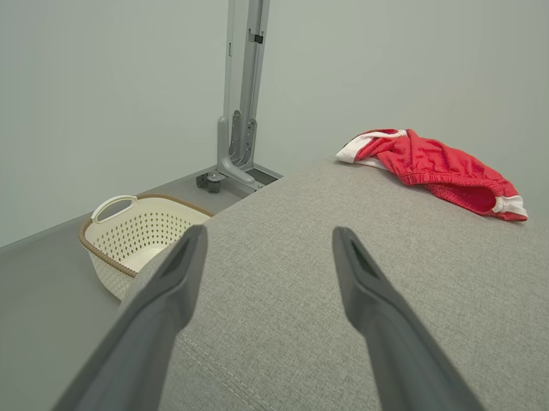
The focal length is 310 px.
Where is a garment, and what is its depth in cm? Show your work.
Location: (426, 163)
Opposite edges: (355, 137), (522, 201)
Span in pixels = sqrt((522 - 355)^2 + (201 - 137)^2) = 179 px
Actual span: about 24.9 cm
Distance = focal length * actual span / span in pixels = 310 * 24.9 / 179 = 43.1 cm
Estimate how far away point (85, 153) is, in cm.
71.1
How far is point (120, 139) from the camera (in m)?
0.766
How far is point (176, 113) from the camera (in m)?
0.866
